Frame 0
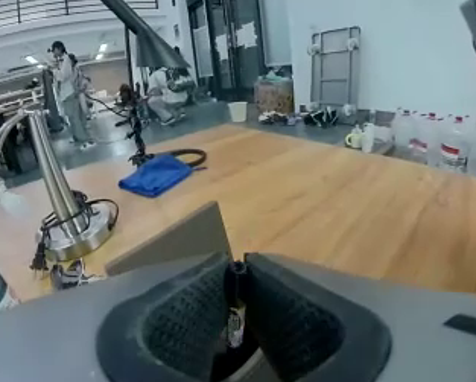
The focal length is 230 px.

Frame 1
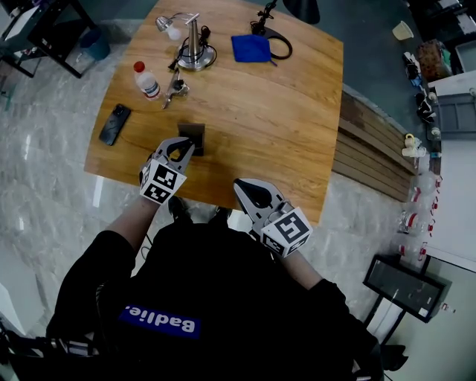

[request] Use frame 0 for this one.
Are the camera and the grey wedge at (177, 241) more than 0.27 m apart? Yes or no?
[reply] No.
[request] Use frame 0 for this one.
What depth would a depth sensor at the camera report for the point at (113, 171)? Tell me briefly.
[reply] Around 0.66 m.
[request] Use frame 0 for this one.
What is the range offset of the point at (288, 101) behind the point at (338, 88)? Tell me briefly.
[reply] Around 0.74 m, I think.
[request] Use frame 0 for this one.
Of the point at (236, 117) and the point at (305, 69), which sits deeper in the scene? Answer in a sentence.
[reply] That would be the point at (236, 117).
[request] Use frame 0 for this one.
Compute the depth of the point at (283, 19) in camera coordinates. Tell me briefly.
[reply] Around 2.95 m.
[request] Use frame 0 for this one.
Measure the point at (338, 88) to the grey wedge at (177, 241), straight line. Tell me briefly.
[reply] Approximately 2.89 m.
